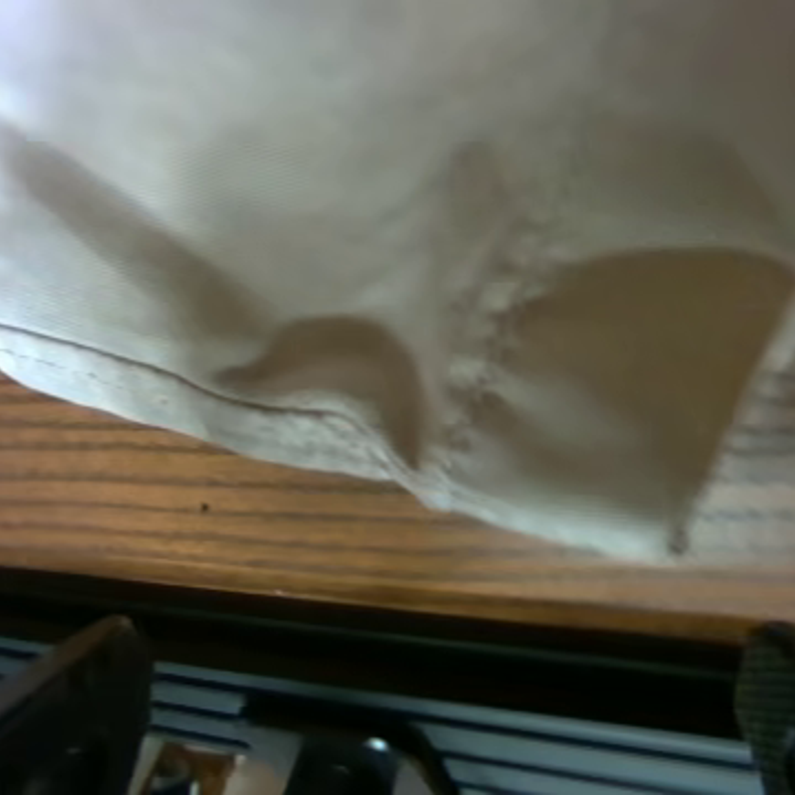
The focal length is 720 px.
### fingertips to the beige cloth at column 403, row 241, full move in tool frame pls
5 millimeters left, 51 millimeters up, 18 millimeters forward

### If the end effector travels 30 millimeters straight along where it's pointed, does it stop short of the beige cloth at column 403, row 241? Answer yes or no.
no

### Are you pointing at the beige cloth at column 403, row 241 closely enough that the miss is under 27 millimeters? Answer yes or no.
no

